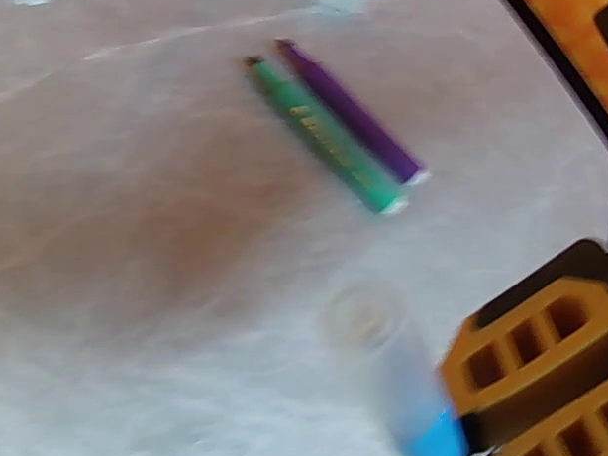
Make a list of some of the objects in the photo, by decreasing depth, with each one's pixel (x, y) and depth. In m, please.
- purple marker: [404, 168], 0.401 m
- green marker: [364, 176], 0.382 m

